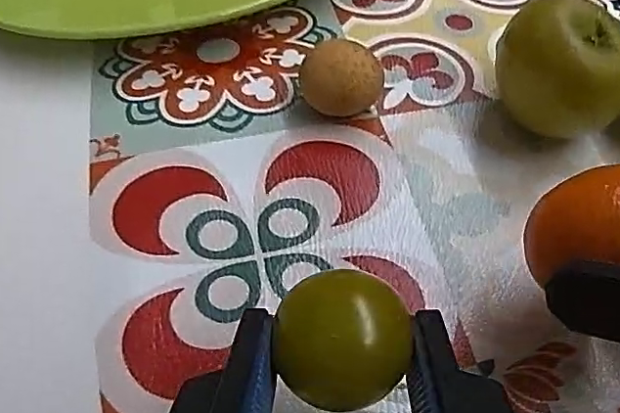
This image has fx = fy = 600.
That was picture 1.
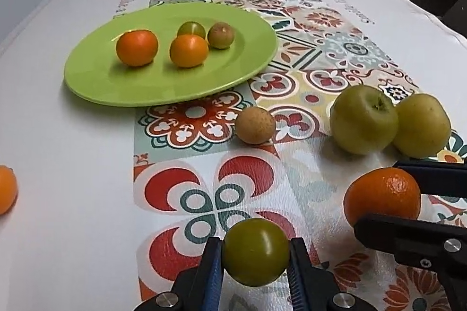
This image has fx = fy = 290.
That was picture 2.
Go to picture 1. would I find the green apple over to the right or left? right
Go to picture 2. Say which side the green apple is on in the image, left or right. right
